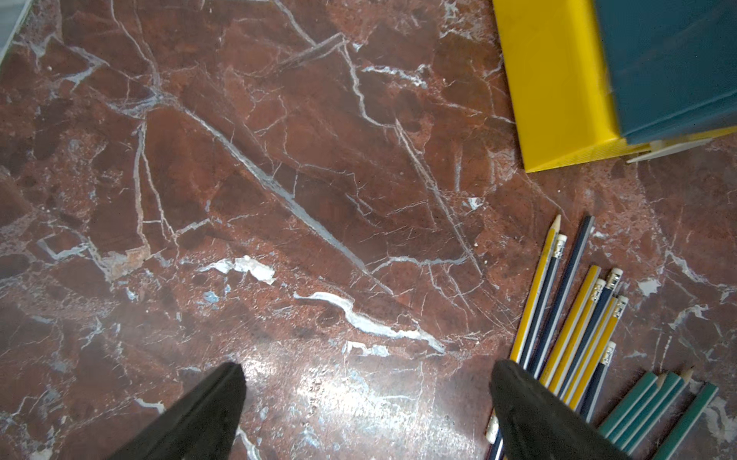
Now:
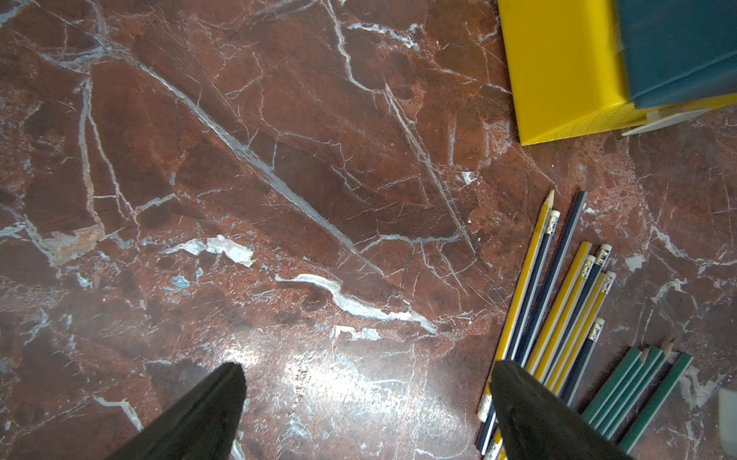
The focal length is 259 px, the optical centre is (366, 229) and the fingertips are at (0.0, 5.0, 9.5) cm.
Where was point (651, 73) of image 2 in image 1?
[641, 113]
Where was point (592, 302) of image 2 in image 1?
[603, 326]
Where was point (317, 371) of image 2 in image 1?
[330, 384]
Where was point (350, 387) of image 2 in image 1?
[361, 401]
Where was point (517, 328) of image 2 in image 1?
[525, 349]
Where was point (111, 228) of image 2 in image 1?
[155, 248]
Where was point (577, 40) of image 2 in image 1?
[571, 80]
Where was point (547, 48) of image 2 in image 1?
[545, 85]
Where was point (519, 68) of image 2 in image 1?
[521, 102]
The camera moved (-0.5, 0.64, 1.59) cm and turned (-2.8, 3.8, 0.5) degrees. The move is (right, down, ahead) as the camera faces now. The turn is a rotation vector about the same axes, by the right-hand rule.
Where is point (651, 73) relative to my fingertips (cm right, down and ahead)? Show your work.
In image 1: (641, 113)
Lens distortion: small
Without the rotation = (641, 113) rotated by (2.8, -3.8, -0.5) degrees = (611, 103)
Parallax in x = 611 - 651 = -40 px
Pixels from centre = 611 - 366 = 245 px
Depth = (focal length * move right - pixels from centre * move ahead) / parallax = (259 * (-0.5) - 245 * 1.59) / (-40) = (-129.5 - 389.55) / (-40) = -519.05 / (-40) = 13.0 cm
Right of the camera ~ 14.4 cm
Down from the camera ~ -7.4 cm
Offset = (right, down, depth) - fingertips = (14.4, -7.4, 13.0) - (0.0, 5.0, 9.5) = (14.4, -12.4, 3.5) cm
Between the fingers? no
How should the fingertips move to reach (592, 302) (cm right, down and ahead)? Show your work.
In image 1: (603, 326)
Lens distortion: small
Without the rotation = (603, 326) rotated by (2.8, -3.8, -0.5) degrees = (571, 305)
Parallax in x = 571 - 592 = -21 px
Pixels from centre = 571 - 366 = 205 px
Depth = (focal length * move right - pixels from centre * move ahead) / parallax = (259 * (-0.5) - 205 * 1.59) / (-21) = (-129.5 - 325.95) / (-21) = -455.45 / (-21) = 21.7 cm
Right of the camera ~ 19.0 cm
Down from the camera ~ 5.8 cm
Offset = (right, down, depth) - fingertips = (19.0, 5.8, 21.7) - (0.0, 5.0, 9.5) = (19.0, 0.8, 12.2) cm
Between the fingers? no
